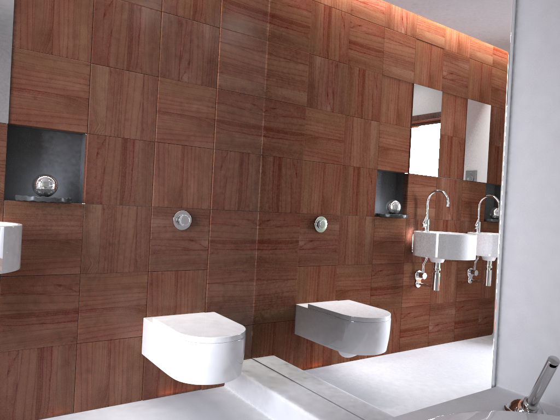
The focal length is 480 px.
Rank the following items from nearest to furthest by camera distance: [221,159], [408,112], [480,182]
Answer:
[480,182] → [408,112] → [221,159]

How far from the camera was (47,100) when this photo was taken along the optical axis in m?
2.10

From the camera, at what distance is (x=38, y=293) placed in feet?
6.88

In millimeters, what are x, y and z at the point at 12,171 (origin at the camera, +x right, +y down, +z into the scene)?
(-1173, -169, 2130)

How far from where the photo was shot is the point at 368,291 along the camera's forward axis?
2000 millimetres

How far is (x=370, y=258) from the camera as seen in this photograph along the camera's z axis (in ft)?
6.55

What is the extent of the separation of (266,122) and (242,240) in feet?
2.18

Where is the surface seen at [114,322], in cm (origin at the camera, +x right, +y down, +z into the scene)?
(-78, 53, 229)

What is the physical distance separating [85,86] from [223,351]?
1322 millimetres

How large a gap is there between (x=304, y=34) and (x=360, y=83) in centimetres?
53

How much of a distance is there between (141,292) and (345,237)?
1.03 meters

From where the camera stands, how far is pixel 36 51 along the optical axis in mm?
2067

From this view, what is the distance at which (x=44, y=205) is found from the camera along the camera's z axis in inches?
82.7

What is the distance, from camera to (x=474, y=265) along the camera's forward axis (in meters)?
1.61

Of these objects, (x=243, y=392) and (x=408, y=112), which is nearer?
(x=408, y=112)

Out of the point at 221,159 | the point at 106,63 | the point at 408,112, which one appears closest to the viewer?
the point at 408,112

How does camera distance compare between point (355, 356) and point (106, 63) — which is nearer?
point (355, 356)

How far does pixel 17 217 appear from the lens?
204 centimetres

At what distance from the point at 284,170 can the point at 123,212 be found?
2.71ft

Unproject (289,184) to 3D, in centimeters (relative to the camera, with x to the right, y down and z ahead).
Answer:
(5, -13, 248)

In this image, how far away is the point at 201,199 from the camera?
8.27 feet

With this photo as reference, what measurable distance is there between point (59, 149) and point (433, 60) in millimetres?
1664

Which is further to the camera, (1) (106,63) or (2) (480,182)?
(1) (106,63)
